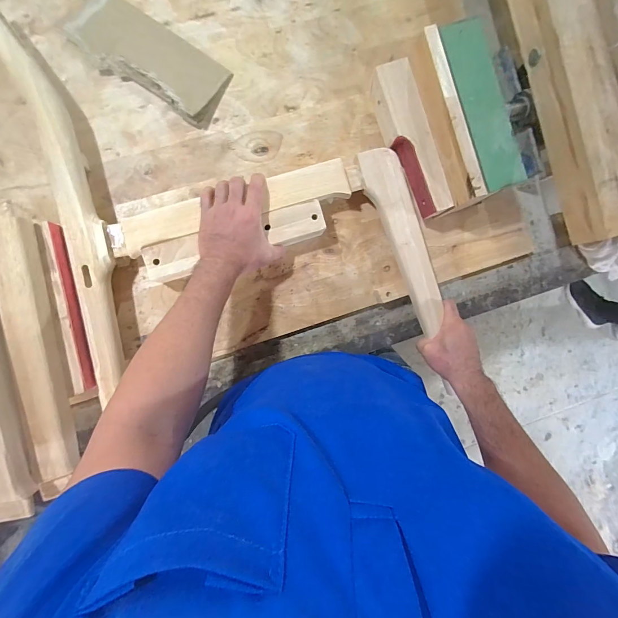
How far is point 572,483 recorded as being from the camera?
4.775ft

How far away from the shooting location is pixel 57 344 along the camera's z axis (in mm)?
481

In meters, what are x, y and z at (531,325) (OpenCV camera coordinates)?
(0.953, 0.071, 1.460)

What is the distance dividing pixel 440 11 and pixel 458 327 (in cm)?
57.4

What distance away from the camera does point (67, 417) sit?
478 mm

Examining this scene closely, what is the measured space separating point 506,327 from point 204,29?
1451mm

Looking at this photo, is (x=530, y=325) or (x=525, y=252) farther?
(x=530, y=325)

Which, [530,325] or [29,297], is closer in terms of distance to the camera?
[29,297]

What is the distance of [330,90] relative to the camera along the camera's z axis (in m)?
0.592

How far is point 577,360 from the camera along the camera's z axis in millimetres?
1475

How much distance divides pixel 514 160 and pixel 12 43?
2.414ft

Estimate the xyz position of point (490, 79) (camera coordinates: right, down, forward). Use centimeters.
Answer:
(26.5, -33.6, 50.0)

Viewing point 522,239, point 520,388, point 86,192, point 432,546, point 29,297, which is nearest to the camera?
point 432,546

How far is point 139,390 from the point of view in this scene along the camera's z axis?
33.6 centimetres

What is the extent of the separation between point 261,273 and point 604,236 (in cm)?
52.2

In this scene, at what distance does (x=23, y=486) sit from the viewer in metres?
0.442

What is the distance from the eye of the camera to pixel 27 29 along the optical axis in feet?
1.758

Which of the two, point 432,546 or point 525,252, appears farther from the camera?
point 525,252

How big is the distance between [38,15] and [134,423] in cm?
66.2

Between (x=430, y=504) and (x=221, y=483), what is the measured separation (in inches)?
4.96

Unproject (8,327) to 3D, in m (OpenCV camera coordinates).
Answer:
(-0.395, 0.024, 0.449)

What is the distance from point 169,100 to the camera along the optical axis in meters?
0.546

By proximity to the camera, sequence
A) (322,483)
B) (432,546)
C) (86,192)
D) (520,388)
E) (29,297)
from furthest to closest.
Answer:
(520,388) → (86,192) → (29,297) → (322,483) → (432,546)
